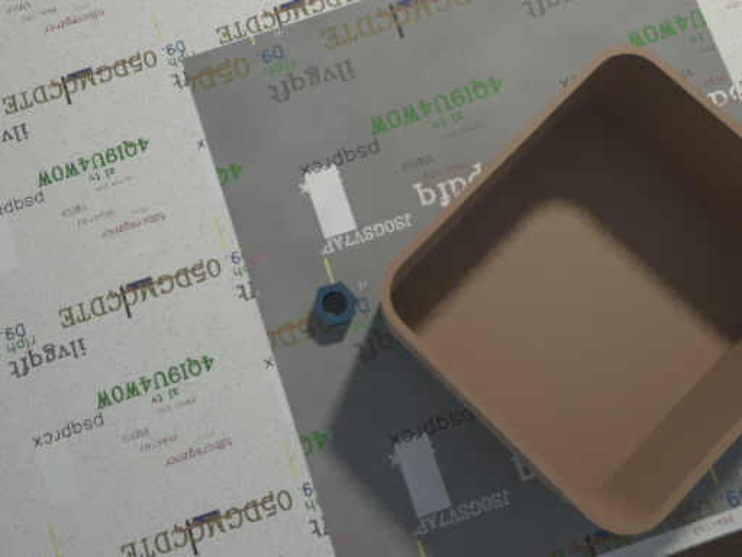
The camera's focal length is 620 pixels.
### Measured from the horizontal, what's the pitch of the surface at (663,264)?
About 0 deg

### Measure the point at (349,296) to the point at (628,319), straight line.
About 0.182 m

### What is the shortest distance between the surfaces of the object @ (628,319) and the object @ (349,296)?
About 0.016 m

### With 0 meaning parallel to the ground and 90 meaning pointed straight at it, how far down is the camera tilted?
About 82 deg

